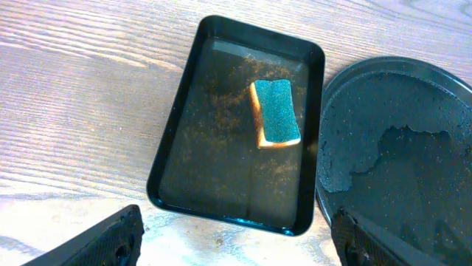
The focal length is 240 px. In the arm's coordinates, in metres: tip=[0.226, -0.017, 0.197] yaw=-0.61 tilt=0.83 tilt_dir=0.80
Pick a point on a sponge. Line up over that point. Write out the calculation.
Sponge: at (277, 132)
Spot straight below the gripper: (206, 221)
Offset right in the picture ~ 0.082 m
Offset up in the picture ~ 0.106 m
Picture right, in the arm's axes = (cos(yaw), sin(yaw)) = (cos(-0.61), sin(-0.61)) = (0.820, -0.573)
Picture up, in the arm's axes = (-sin(yaw), cos(yaw)) = (0.573, 0.820)
Move = offset right * picture right + offset up * picture up = 0.082 * (0.820, -0.573) + 0.106 * (0.573, 0.820) = (0.128, 0.040) m
Target = tip + move = (0.226, -0.017) + (0.128, 0.040) = (0.354, 0.023) m
Length of the move = sqrt(0.128**2 + 0.040**2) = 0.134 m
Lined up before moving (within 0.02 m)? 0.134 >= 0.02, so no
